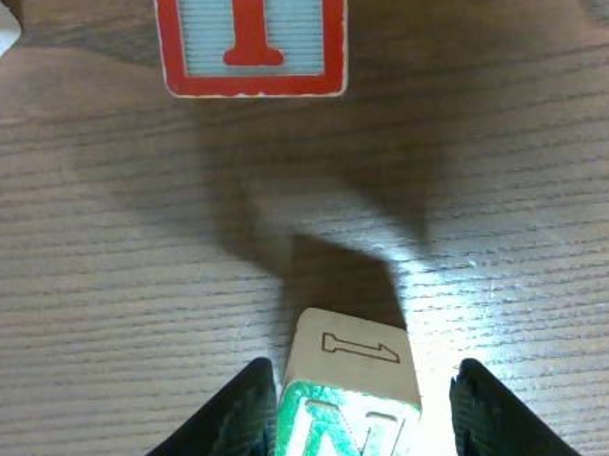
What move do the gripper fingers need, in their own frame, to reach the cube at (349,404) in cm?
Left by 0.1 centimetres; down by 0.0 centimetres; back by 0.5 centimetres.
